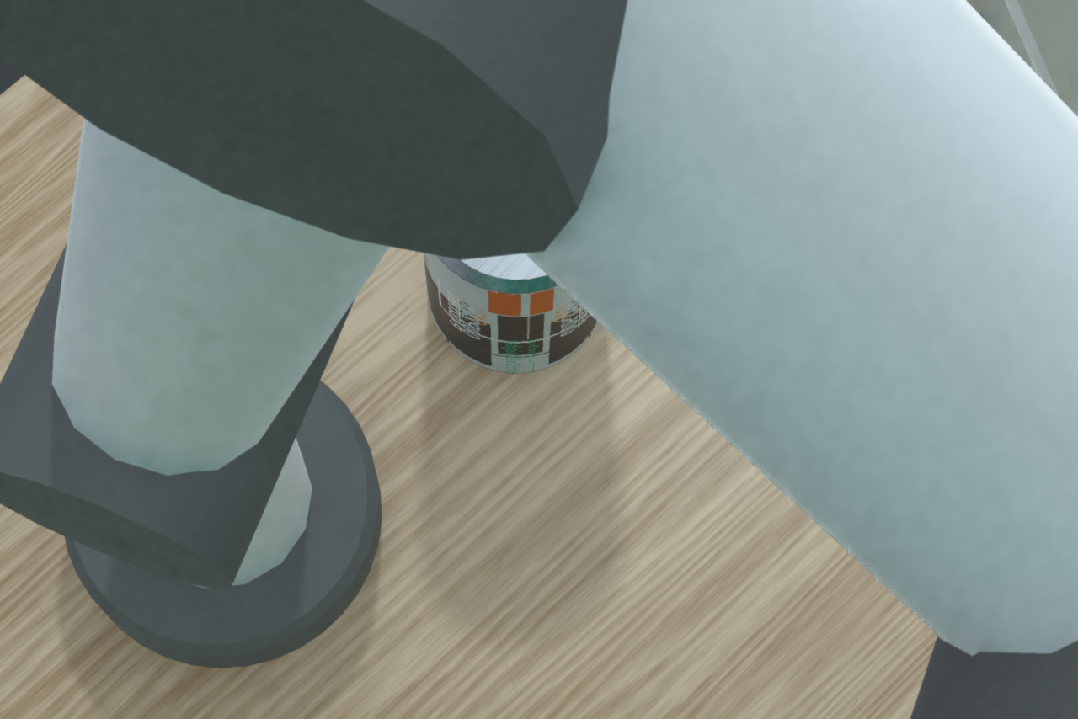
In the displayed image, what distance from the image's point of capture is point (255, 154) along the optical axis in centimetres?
32.8

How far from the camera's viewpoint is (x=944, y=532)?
1.081ft

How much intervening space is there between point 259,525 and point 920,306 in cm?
52.4

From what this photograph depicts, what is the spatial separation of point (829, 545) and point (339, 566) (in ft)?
0.653

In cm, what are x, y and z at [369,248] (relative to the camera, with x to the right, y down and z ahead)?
(-3.4, -2.2, 45.7)

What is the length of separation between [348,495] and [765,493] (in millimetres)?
172

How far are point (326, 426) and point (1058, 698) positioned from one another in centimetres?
58.0

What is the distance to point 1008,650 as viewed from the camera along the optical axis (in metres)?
0.344

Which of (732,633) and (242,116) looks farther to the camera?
(732,633)

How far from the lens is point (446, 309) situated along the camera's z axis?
34.98 inches

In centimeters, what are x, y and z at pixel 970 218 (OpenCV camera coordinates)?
(6.0, -2.0, 31.2)

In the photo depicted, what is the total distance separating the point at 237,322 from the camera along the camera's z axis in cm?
48.8

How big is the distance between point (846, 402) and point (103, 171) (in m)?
0.191

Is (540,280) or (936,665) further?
(540,280)

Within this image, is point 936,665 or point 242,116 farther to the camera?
point 936,665

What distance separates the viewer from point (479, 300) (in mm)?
848

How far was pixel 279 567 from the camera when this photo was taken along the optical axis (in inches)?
34.34

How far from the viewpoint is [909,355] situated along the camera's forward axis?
12.37 inches

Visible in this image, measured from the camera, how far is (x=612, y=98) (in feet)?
0.983

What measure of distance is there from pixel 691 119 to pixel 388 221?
0.055m

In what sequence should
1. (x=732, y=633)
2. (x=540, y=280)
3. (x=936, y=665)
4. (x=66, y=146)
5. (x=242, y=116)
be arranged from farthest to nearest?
(x=66, y=146) > (x=732, y=633) > (x=540, y=280) > (x=936, y=665) > (x=242, y=116)

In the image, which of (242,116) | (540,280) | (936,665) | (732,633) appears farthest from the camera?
(732,633)

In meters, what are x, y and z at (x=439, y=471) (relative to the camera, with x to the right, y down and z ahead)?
(-0.041, 0.046, 0.921)
